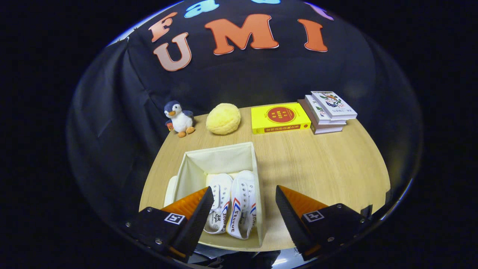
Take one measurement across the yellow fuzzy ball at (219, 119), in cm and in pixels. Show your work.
Actual size ~ 15.3 cm
Edges: (206, 119), (241, 119)
Apparent size = 241 - 206 = 35 px
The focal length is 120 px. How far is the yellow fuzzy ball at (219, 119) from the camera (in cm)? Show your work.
Depth = focal length * actual size / apparent size = 120 * 15.3 / 35 = 52.5 cm
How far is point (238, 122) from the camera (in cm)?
54.8
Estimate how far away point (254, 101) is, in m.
0.773
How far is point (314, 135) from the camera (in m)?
0.464
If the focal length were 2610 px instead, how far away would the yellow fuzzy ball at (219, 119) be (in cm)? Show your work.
Depth = focal length * actual size / apparent size = 2610 * 15.3 / 35 = 1140.9 cm
